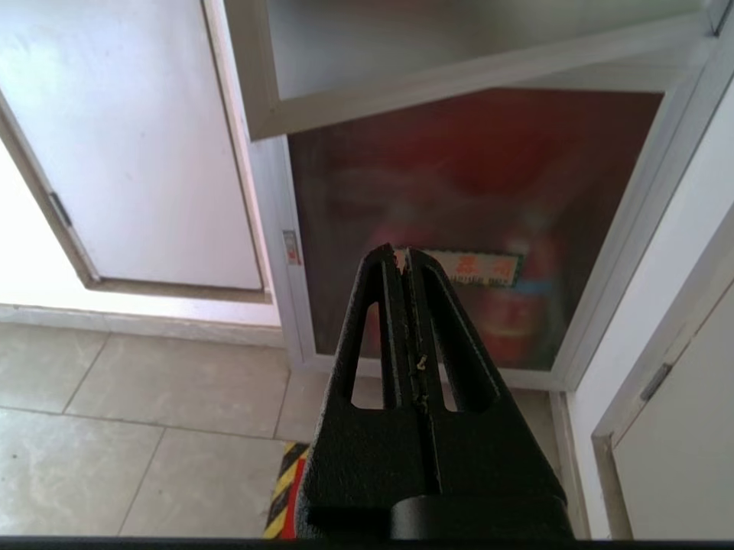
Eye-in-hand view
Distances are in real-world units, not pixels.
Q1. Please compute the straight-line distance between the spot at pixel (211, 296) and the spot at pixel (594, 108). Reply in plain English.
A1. Best guess: 107.4 centimetres.

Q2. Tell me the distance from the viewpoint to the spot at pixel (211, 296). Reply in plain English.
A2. 141.6 centimetres or so.

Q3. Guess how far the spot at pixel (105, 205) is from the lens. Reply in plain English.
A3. It's 126.1 centimetres away.

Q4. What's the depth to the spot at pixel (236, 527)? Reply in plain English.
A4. It's about 114.7 centimetres away.

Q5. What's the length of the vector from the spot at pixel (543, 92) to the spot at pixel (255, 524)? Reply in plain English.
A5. Somewhere around 107.0 centimetres.

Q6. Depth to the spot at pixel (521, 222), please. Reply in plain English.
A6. Approximately 88.1 centimetres.

